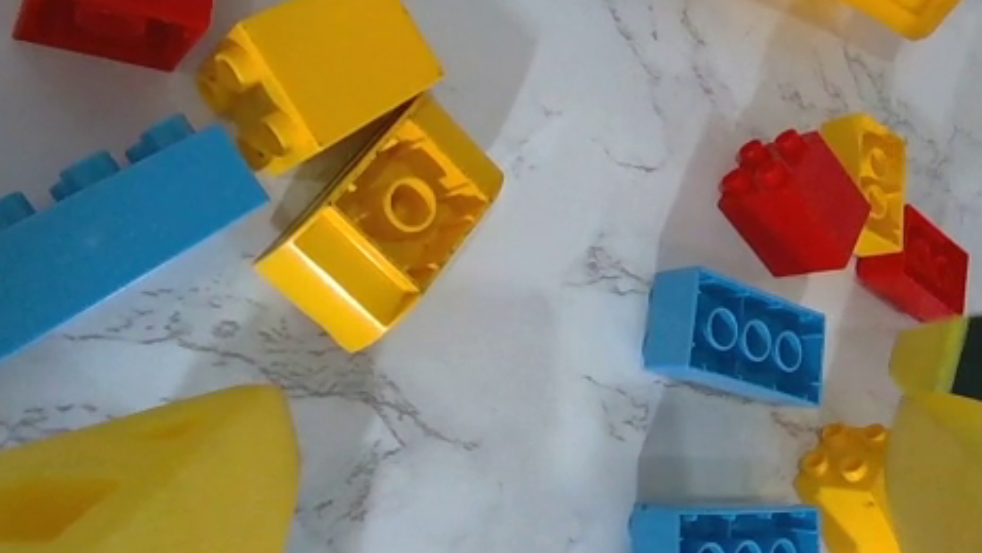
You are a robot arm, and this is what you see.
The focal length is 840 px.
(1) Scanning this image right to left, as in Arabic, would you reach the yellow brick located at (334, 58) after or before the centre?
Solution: after
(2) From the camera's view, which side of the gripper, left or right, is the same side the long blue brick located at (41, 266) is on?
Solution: left
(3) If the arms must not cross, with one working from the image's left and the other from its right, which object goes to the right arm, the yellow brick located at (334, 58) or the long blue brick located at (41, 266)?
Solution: the yellow brick
